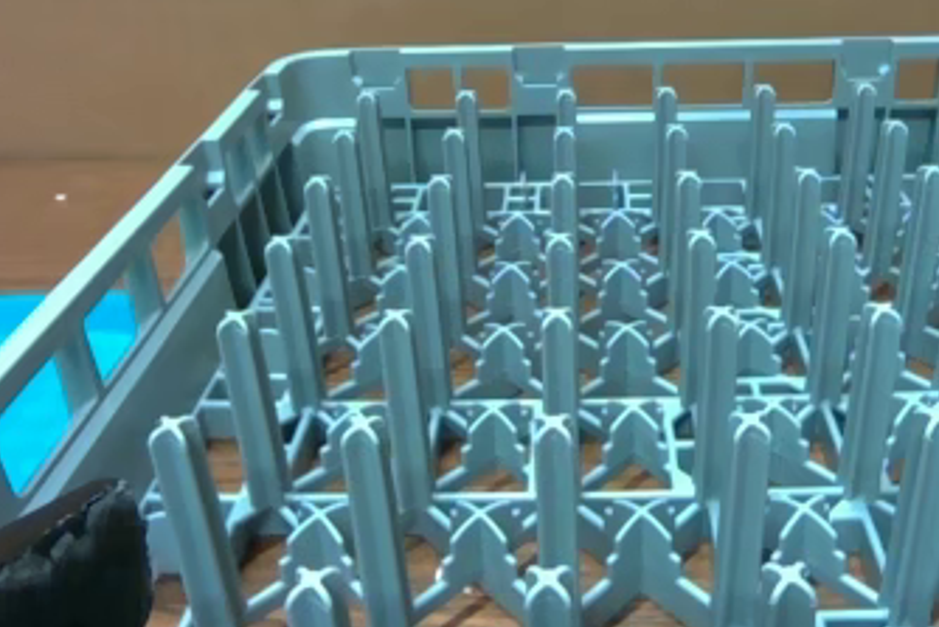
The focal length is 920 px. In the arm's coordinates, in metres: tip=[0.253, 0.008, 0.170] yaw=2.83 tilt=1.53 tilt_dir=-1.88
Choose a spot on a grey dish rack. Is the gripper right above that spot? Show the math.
Grey dish rack: at (507, 271)
Where the gripper would land: below the image
Offset right in the image: about -0.039 m
Offset up in the image: about 0.297 m
Image right, in the arm's axes = (cos(yaw), sin(yaw)) = (cos(2.83), sin(2.83)) = (-0.952, 0.307)
Image up, in the arm's axes = (-sin(yaw), cos(yaw)) = (-0.307, -0.952)
Move = offset right * image right + offset up * image up = -0.039 * (-0.952, 0.307) + 0.297 * (-0.307, -0.952) = (-0.054, -0.295) m
Goal = tip + move = (0.253, 0.008) + (-0.054, -0.295) = (0.199, -0.287) m
Distance to move = sqrt((-0.054)^2 + (-0.295)^2) = 0.300 m
Lined up (within 0.02 m)? 0.300 >= 0.02, so no
